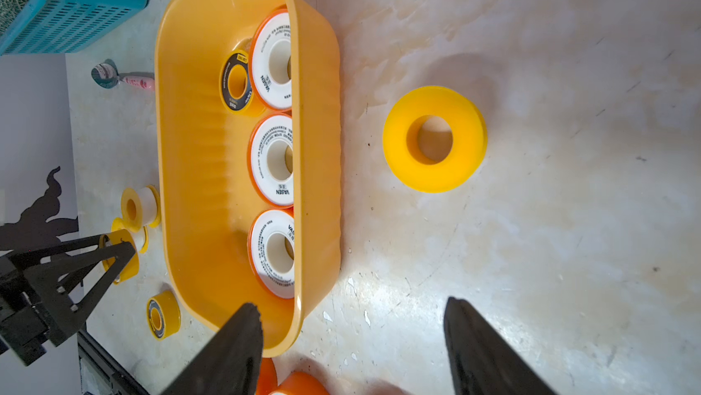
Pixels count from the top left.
Could you tell me how far to the left or right the lone yellow spool at <434, 139> is from the fingers? A rough figure will do. Tell me briefly.

Best guess: 51 millimeters to the right.

Find the distance between the lone yellow spool at <434, 139> and the camera. A rough figure will do. Tell me briefly.

Somewhere near 185 millimeters.

